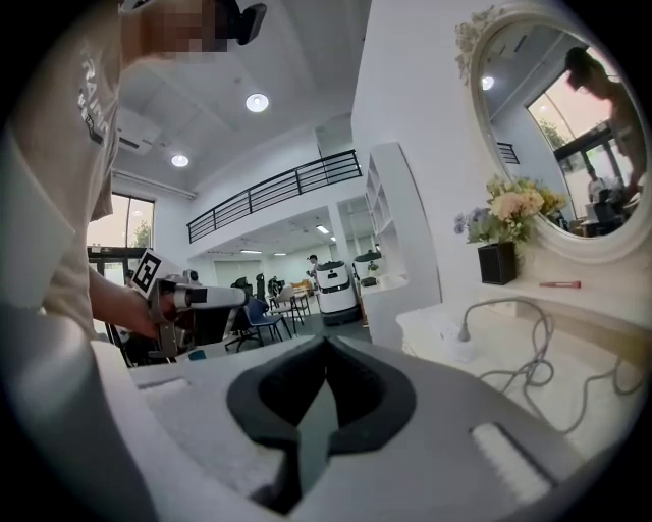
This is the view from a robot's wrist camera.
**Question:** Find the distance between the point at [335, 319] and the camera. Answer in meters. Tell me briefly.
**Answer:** The z-distance from the camera to the point at [335, 319] is 2.604 meters.

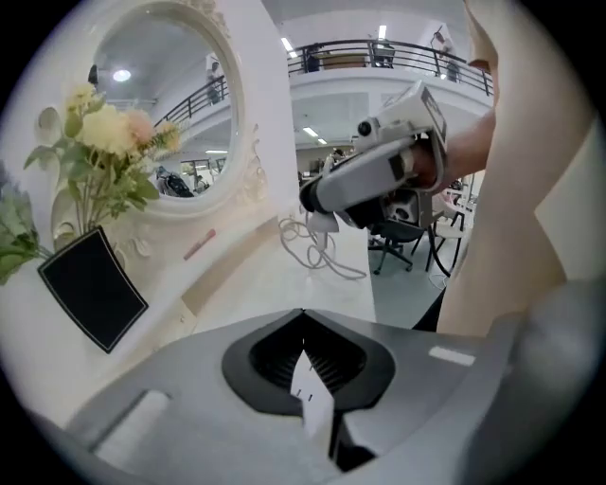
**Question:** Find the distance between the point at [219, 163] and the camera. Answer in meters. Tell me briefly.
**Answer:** The z-distance from the camera to the point at [219, 163] is 0.406 meters.

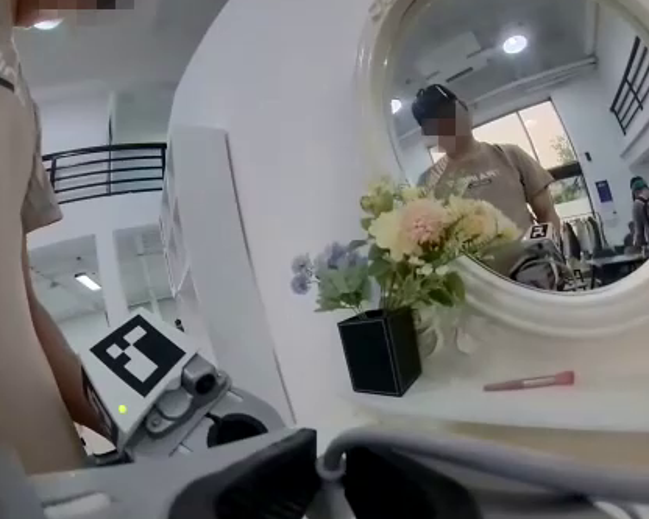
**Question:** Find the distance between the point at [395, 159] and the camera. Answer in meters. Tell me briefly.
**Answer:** The z-distance from the camera to the point at [395, 159] is 0.403 meters.

